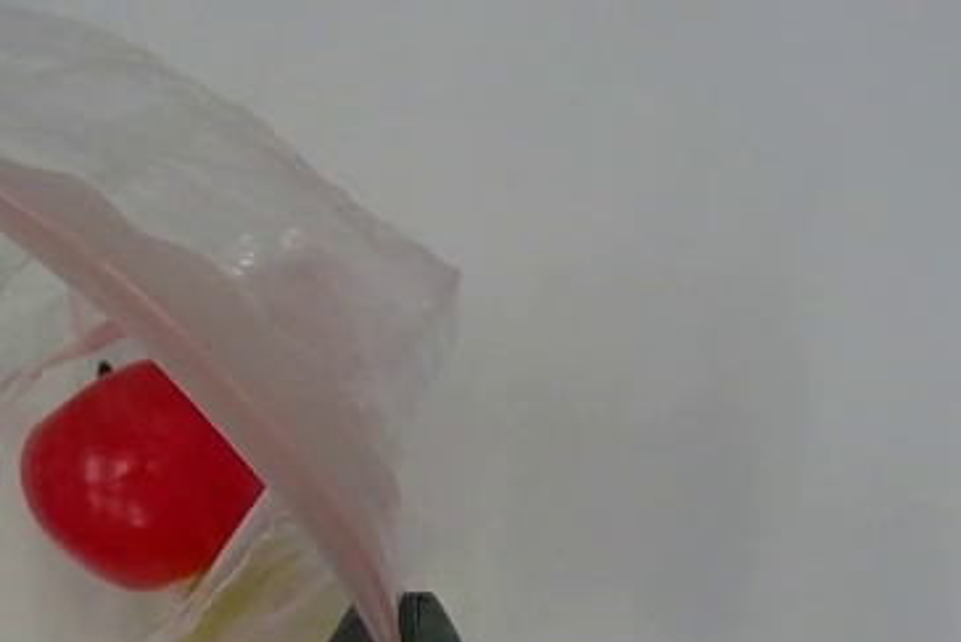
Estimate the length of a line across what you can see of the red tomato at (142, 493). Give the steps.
Physical size ≈ 6.8 cm
Edge pixels: (62, 405), (206, 563)
Size in pixels = √((206 - 62)² + (563 - 405)²) = 214 px
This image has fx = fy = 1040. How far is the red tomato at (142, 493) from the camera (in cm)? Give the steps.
Distance from the camera = focal length · physical size / size in pixels = 1040 · 6.8 / 214 = 33.0 cm
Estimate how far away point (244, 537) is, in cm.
35.2
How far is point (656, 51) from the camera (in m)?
0.434
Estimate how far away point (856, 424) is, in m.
0.406
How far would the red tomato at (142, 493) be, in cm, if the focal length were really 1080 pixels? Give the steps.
Distance from the camera = focal length · physical size / size in pixels = 1080 · 6.8 / 214 = 34.3 cm
